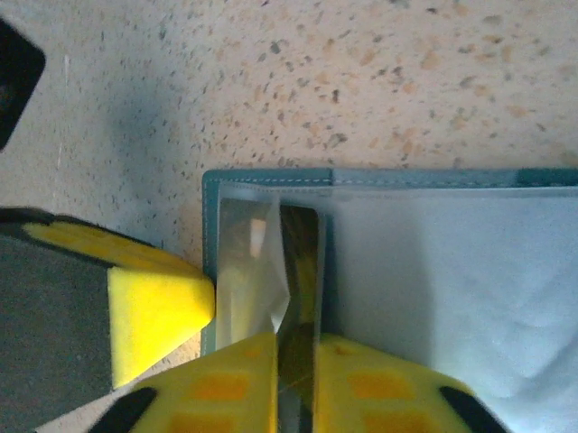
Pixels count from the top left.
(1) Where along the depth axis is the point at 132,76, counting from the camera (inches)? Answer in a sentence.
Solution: From where the picture was taken, the point at 132,76 is about 6.7 inches away.
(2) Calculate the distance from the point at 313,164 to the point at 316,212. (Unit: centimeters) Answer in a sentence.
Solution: The point at 313,164 and the point at 316,212 sit about 1.7 centimeters from each other.
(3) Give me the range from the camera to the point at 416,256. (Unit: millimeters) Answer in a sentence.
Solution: The z-distance from the camera to the point at 416,256 is 77 millimeters.
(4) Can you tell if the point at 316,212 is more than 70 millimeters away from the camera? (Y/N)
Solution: Y.
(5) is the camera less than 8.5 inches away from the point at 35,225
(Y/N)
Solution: Y.
